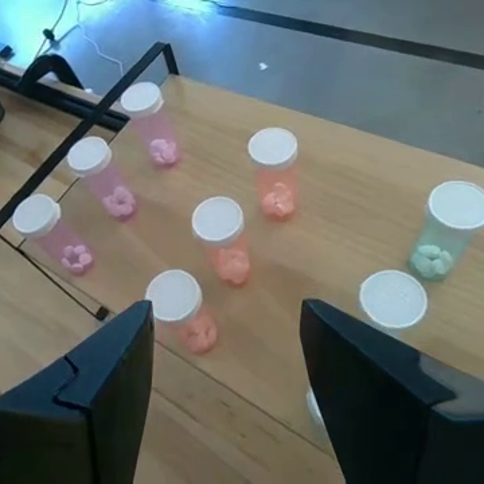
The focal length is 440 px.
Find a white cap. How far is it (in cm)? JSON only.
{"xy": [174, 293], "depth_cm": 20.7}
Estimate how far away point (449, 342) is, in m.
0.228
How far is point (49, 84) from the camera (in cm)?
63.8
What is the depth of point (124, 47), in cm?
212.5
